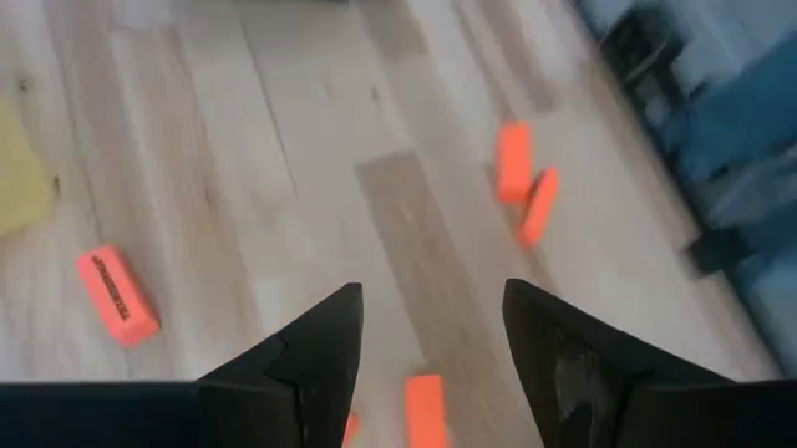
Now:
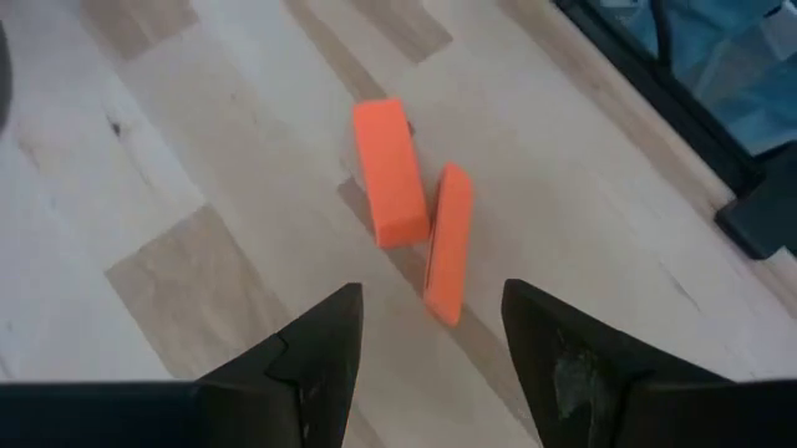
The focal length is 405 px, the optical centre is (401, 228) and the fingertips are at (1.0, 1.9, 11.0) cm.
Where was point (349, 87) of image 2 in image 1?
[498, 114]
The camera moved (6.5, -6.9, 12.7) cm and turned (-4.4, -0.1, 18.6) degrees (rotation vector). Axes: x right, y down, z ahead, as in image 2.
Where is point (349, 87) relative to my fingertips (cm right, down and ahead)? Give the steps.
Same point in image 1: (498, 114)
Lens distortion: small
With the camera's turn undone = (498, 114) rotated by (4.4, 0.1, -18.6) degrees = (454, 54)
Disparity in x = 454 − 349 = 105 px
Pixels from centre = 454 − 401 = 53 px
Depth = (focal length × move right − pixels from centre × move ahead) ÷ disparity = (405 × 6.5 − 53 × 12.7) ÷ 105 = (2632.5 − 673.1) ÷ 105 = 1959.4 ÷ 105 = 18.7 cm
Right of the camera = (x − centre x) × depth ÷ focal length = (349 − 401) × 18.7 ÷ 405 = -2.4 cm
Down from the camera = (y − centre y) × depth ÷ focal length = (87 − 228) × 18.7 ÷ 405 = -6.5 cm
Offset = (right, down, depth) − fingertips = (-2.4, -6.5, 18.7) − (1.0, 1.9, 11.0) = (-3.4, -8.4, 7.7) cm
Between the fingers? no
